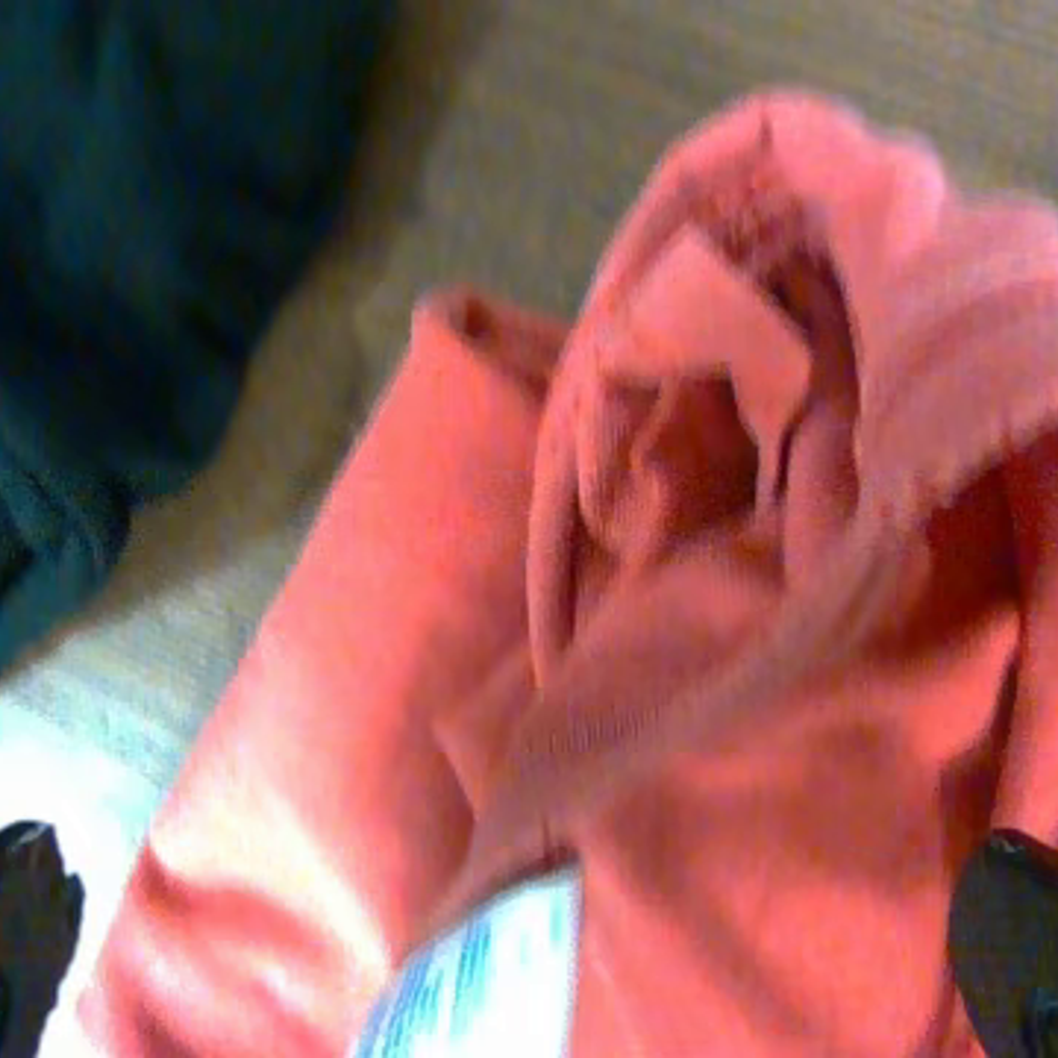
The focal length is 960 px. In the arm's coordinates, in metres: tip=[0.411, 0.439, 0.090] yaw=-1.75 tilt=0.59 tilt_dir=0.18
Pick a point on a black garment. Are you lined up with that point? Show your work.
Black garment: at (45, 171)
Where the gripper would land: (558, 828)
Offset right in the picture ≈ -0.109 m
Offset up in the picture ≈ 0.114 m
Picture right, in the arm's axes = (cos(yaw), sin(yaw)) = (cos(-1.75), sin(-1.75)) = (-0.178, -0.984)
Picture up, in the arm's axes = (-sin(yaw), cos(yaw)) = (0.984, -0.178)
Move = offset right × picture right + offset up × picture up = -0.109 × (-0.178, -0.984) + 0.114 × (0.984, -0.178) = (0.132, 0.087) m
Goal = tip + move = (0.411, 0.439) + (0.132, 0.087) = (0.543, 0.526) m
Distance to move = √(0.132² + 0.087²) = 0.158 m
Lined up (within 0.02 m)? 0.158 ≥ 0.02, so no
